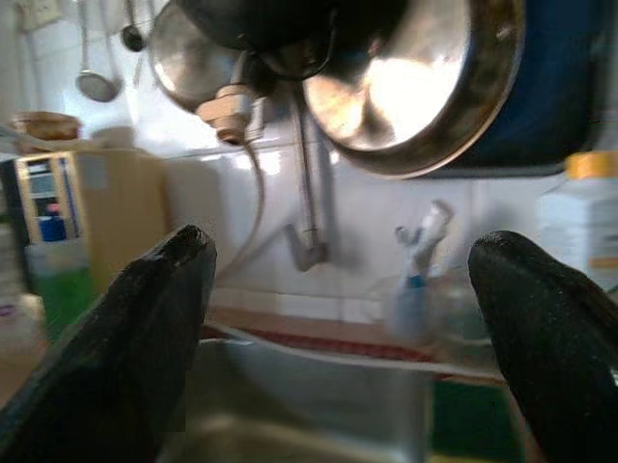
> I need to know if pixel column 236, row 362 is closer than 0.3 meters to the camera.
No.
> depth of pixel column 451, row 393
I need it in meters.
About 0.353 meters.
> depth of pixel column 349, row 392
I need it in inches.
About 20.1 inches.
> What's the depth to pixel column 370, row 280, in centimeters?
About 57.2 centimeters.
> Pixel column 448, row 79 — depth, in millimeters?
About 395 millimeters.
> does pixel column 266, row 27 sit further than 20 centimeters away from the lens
Yes.
